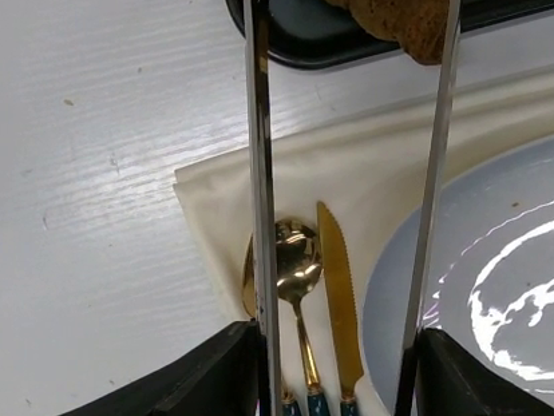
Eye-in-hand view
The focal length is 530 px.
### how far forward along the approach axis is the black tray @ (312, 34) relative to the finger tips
About 17.7 cm, forward only.

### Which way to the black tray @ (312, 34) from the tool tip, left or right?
That's left.

